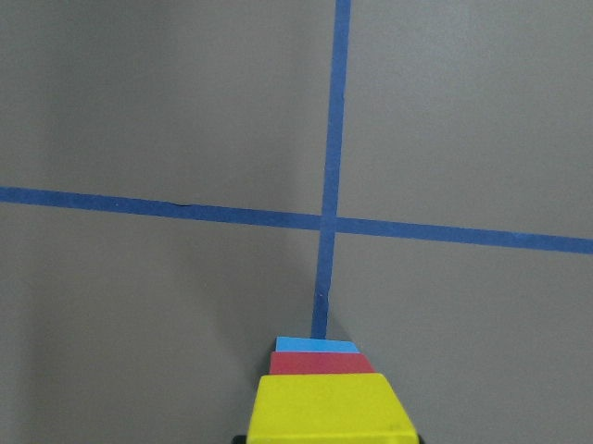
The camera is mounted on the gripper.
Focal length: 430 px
Query: Measure the straight-line distance from point (515,410) to point (31,333). Give it in mm. Roughly is fine. Reply in plain English.
Result: Around 320 mm, point to point.
Query: Distance of point (232,114) from camera < 600 mm? Write 1 for yes and 0 for no.
Result: 1
Query: What's the distance from my viewpoint to point (82,279)? Give it in mm. Roughly is fine. Reply in plain English.
Result: Approximately 278 mm.
Query: Estimate the real-world distance between point (124,419) and point (82,279). Give it in mm. Roughly is fine. Reply in plain English.
Result: Estimated: 95 mm.
Query: Depth to point (562,152), please. Give it in mm. Roughly is fine. Reply in plain English.
Result: 285 mm or so.
Query: If I'm looking through this camera, how far away is point (31,333)? Give it in mm. Roughly is fine. Reply in plain English.
Result: It's 277 mm away.
